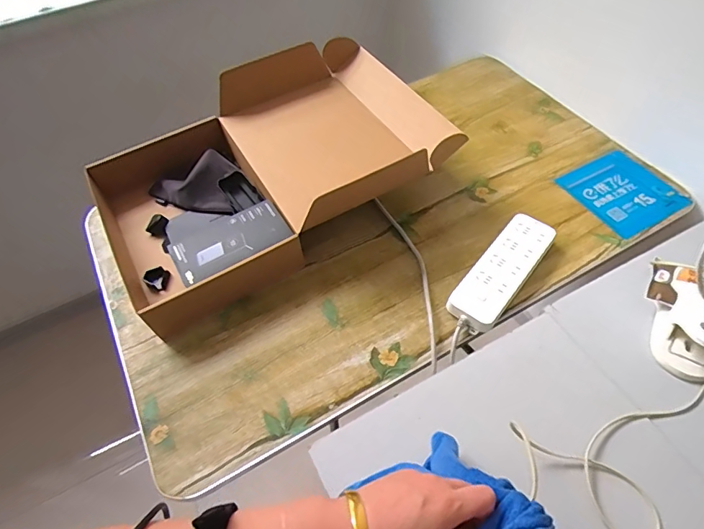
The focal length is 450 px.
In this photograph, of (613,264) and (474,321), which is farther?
(613,264)

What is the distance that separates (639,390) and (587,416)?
8.6cm

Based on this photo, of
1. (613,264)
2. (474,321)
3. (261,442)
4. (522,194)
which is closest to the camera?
(261,442)

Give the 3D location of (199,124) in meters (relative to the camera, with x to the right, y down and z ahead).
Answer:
(-0.289, -0.264, 0.845)

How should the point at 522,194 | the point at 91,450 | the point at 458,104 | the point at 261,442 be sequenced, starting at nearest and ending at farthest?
the point at 261,442 → the point at 522,194 → the point at 458,104 → the point at 91,450

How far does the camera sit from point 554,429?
1.854 feet

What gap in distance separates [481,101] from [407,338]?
619 millimetres

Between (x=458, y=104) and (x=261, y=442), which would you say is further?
(x=458, y=104)

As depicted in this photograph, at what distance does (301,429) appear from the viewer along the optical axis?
60.1cm

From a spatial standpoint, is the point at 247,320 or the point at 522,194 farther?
the point at 522,194

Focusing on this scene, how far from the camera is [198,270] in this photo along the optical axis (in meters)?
0.672

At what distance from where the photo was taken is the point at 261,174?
2.585ft

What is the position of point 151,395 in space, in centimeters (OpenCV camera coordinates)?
(-28.8, 18.7, 64.2)

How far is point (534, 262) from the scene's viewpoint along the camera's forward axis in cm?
71.0

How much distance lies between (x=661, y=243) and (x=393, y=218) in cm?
45.0

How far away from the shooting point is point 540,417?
57.6cm

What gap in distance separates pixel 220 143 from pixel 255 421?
0.537m

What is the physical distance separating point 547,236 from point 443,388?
1.032ft

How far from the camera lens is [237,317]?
2.301 ft

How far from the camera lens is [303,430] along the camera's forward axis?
60.0 cm

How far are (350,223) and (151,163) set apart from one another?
391mm

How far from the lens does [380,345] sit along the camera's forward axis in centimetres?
66.8

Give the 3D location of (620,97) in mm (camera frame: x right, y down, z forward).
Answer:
(865, -538, 1444)
